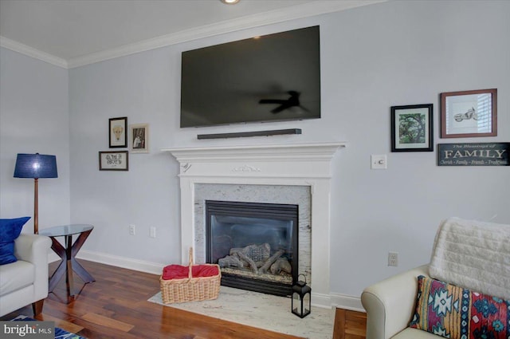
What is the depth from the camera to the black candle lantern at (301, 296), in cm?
223.0
